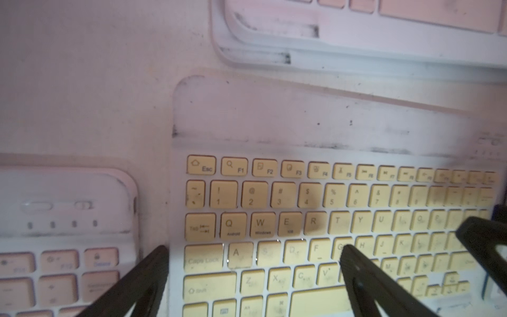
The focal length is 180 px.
Prompt: Which way must you shift to be aligned with the white keyboard at pixel x=69, y=248: left or right?
Response: Left

Prompt: For the gripper to line up with the white keyboard at pixel x=69, y=248, what vertical move in the end effector's frame is needed? (in centimetres)
Response: Up: 1.3 centimeters

